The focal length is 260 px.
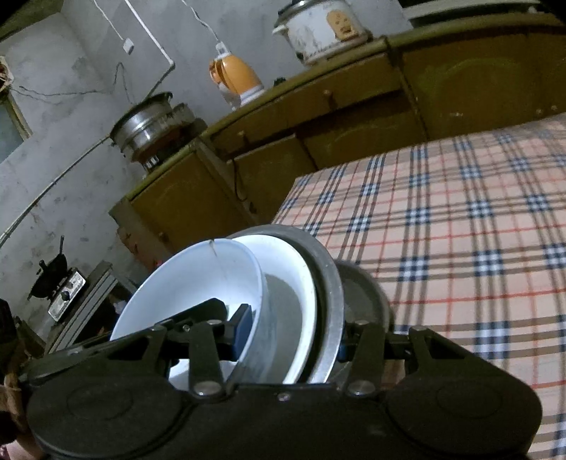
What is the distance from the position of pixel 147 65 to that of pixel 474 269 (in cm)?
194.4

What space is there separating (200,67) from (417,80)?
121.7 centimetres

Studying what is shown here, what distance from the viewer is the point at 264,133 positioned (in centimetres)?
80.9

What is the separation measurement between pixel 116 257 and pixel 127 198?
927 mm

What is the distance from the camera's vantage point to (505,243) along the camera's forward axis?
0.236 m

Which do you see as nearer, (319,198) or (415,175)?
(415,175)

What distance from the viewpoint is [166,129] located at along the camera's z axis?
37.53 inches

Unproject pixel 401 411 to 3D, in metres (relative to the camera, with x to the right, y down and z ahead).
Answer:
(0.025, 0.035, 0.045)

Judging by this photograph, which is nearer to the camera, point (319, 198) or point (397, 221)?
point (397, 221)

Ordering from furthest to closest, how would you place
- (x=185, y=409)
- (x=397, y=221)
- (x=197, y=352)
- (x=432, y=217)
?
(x=397, y=221) > (x=432, y=217) > (x=197, y=352) > (x=185, y=409)

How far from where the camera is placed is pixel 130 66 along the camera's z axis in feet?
4.239

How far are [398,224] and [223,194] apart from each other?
842mm

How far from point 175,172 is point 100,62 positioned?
1603 millimetres

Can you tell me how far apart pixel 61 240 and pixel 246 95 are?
1205 mm

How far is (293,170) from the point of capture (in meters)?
0.880

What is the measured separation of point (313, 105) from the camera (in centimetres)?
65.5

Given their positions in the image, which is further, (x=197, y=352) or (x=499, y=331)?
(x=499, y=331)

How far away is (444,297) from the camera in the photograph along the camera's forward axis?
0.815ft

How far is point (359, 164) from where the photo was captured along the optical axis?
56.6cm

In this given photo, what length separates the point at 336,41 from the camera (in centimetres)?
60.8

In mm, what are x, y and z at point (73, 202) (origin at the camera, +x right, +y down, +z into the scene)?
(-1486, -325, 1408)

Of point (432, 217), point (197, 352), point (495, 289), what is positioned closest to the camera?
point (197, 352)

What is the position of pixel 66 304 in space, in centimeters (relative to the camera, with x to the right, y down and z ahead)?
(-110.7, 28.5, 98.3)
